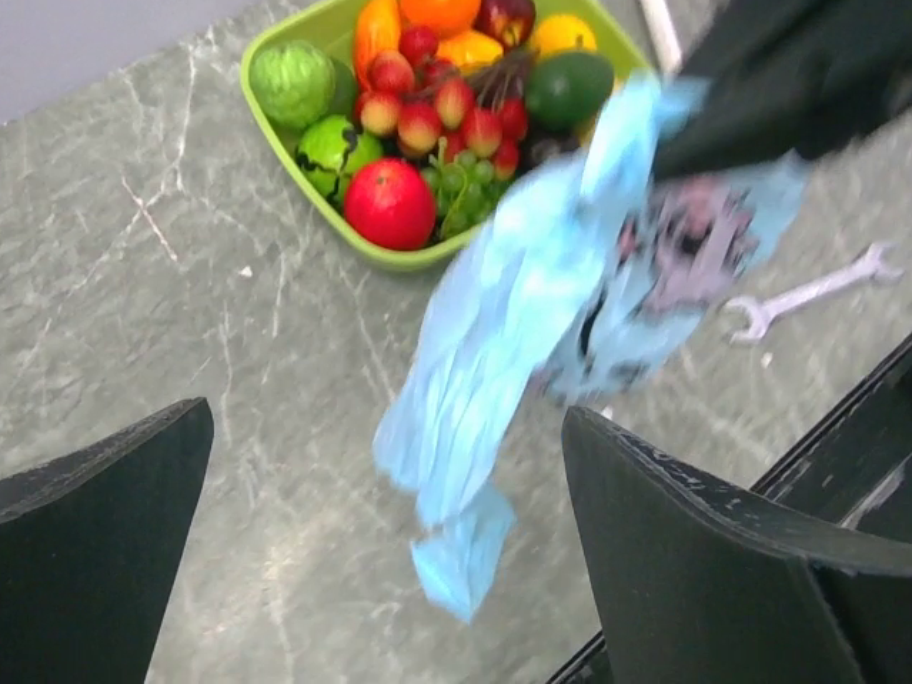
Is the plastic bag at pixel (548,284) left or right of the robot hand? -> right
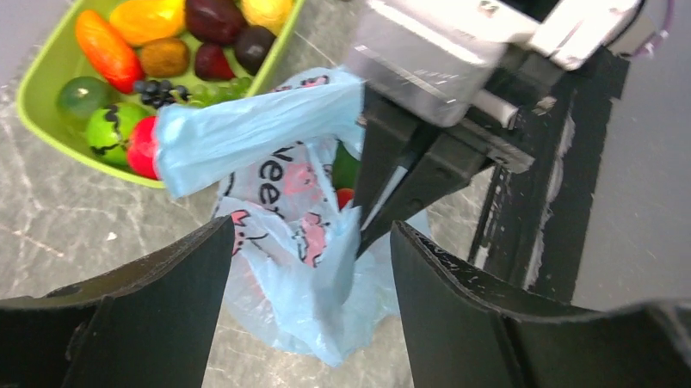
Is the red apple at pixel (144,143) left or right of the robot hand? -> left
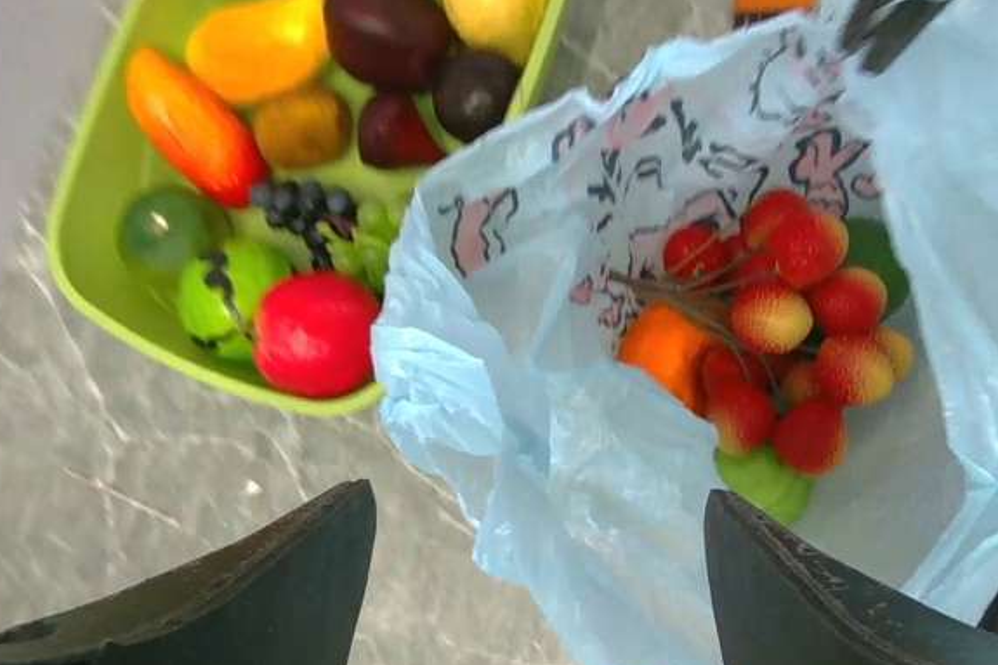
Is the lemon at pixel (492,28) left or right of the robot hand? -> left
